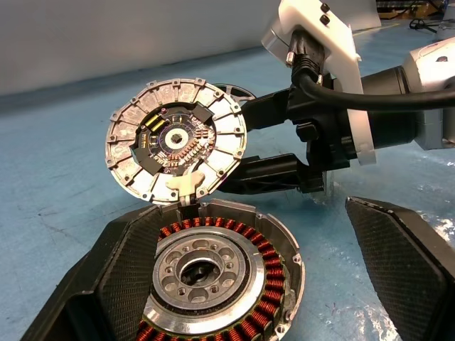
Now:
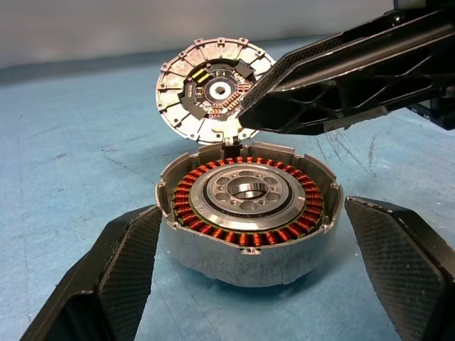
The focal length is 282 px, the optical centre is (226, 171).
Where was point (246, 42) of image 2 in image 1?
[203, 83]
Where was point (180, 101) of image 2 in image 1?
[132, 155]
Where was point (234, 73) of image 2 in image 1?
[192, 117]
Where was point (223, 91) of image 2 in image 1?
[180, 140]
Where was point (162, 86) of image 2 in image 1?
[112, 138]
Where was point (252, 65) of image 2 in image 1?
[210, 107]
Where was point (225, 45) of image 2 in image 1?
[180, 86]
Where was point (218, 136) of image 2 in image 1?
[173, 194]
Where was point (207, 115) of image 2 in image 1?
[162, 168]
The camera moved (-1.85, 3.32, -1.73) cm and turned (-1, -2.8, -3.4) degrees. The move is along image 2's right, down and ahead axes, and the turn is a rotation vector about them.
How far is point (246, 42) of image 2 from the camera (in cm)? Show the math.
In image 1: (203, 83)
Lens distortion: small
With the camera's turn undone = (203, 83) rotated by (1, 2.8, 3.4) degrees = (222, 77)
Parallax in y = 77 - 42 = 35 px
Pixels from centre = 77 - 171 = -94 px
Depth = (focal length × move down - pixels from centre × move ahead) / parallax = (282 × 3.32 - (-94) × (-1.73)) / 35 = (936.24 - 162.62) / 35 = 773.62 / 35 = 22.1 cm
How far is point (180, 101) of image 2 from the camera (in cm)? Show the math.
In image 1: (132, 155)
Lens distortion: small
With the camera's turn undone = (132, 155) rotated by (1, 2.8, 3.4) degrees = (148, 145)
Parallax in y = 145 - 101 = 44 px
Pixels from centre = 145 - 171 = -26 px
Depth = (focal length × move down - pixels from centre × move ahead) / parallax = (282 × 3.32 - (-26) × (-1.73)) / 44 = (936.24 - 44.98) / 44 = 891.26 / 44 = 20.3 cm
